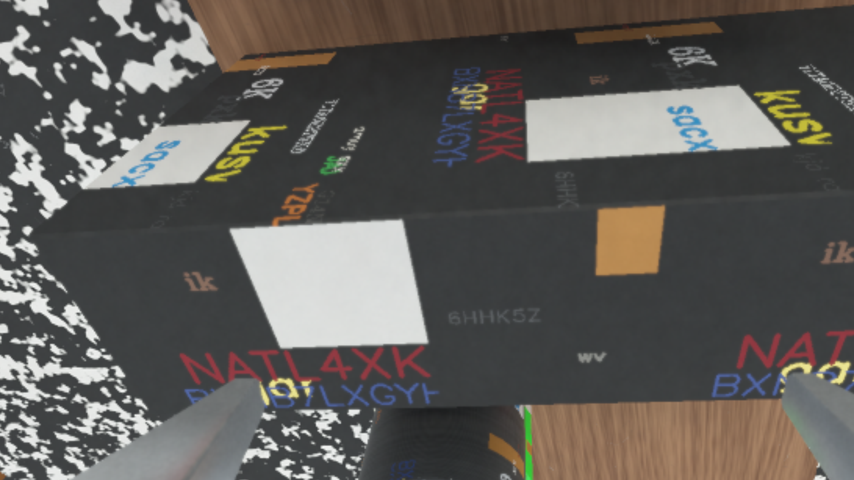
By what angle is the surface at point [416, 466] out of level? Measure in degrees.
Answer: 90
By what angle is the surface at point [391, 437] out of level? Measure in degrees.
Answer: 90
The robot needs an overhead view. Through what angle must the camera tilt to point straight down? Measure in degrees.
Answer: 36
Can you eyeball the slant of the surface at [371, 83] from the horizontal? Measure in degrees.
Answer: 90
